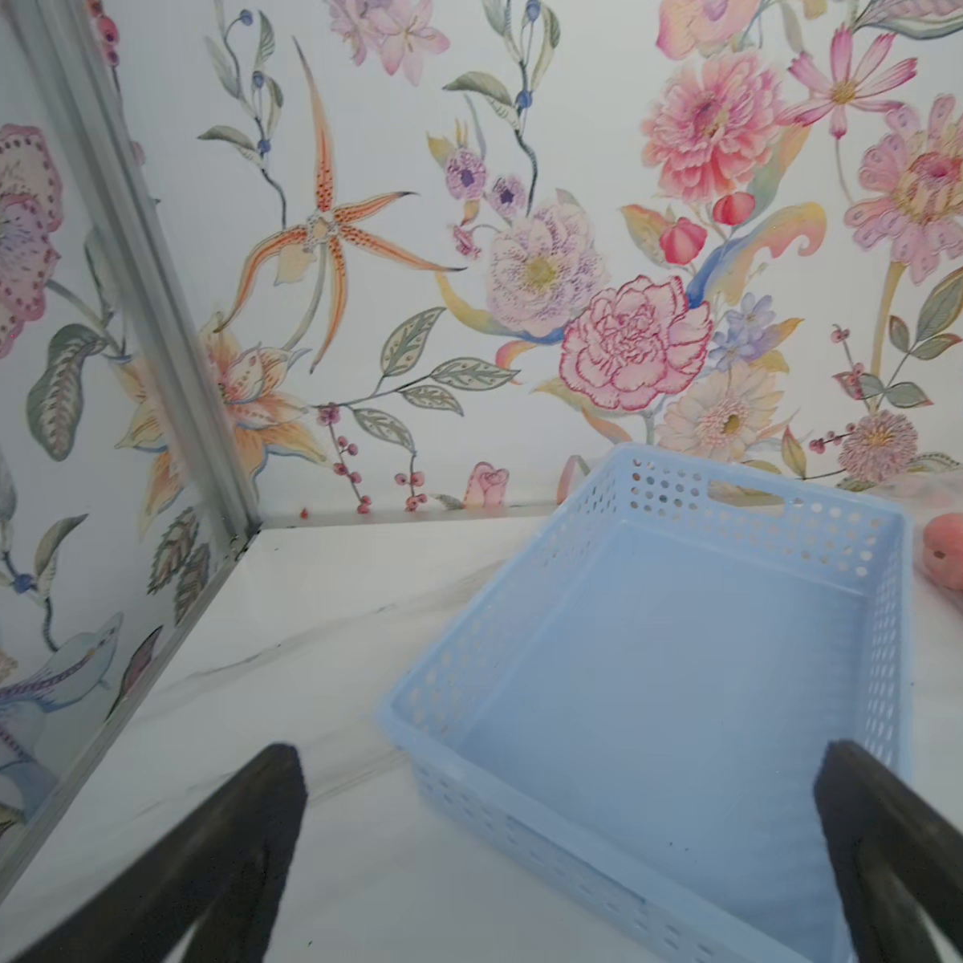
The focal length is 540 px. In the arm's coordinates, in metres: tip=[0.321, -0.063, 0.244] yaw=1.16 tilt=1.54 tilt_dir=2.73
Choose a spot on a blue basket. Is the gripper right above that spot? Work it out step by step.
Blue basket: pixel (615, 720)
Spot straight below the gripper: below the picture
Offset right in the picture ~ 0.030 m
Offset up in the picture ~ 0.187 m
Picture right, in the arm's axes = (cos(yaw), sin(yaw)) = (cos(1.16), sin(1.16)) = (0.399, 0.917)
Picture up, in the arm's axes = (-sin(yaw), cos(yaw)) = (-0.917, 0.399)
Move = offset right * picture right + offset up * picture up = 0.030 * (0.399, 0.917) + 0.187 * (-0.917, 0.399) = (-0.160, 0.102) m
Goal = tip + move = (0.321, -0.063) + (-0.160, 0.102) = (0.161, 0.039) m
Length of the move = sqrt((-0.160)**2 + 0.102**2) = 0.190 m
Lined up (within 0.02 m)? 0.190 >= 0.02, so no
